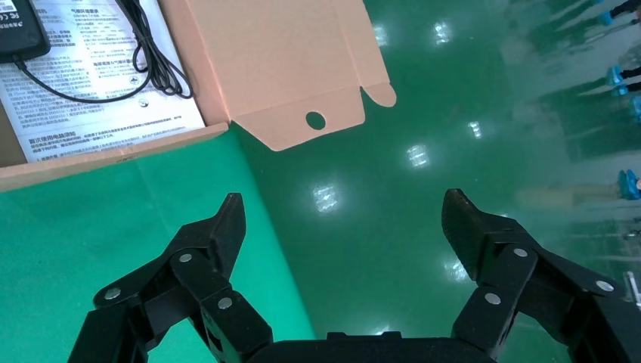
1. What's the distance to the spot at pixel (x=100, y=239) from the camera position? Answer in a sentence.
The depth at the spot at pixel (x=100, y=239) is 10.8 in.
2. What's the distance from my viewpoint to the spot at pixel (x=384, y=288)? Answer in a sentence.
Relative to the camera, the spot at pixel (x=384, y=288) sits at a depth of 18.4 in.
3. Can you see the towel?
No
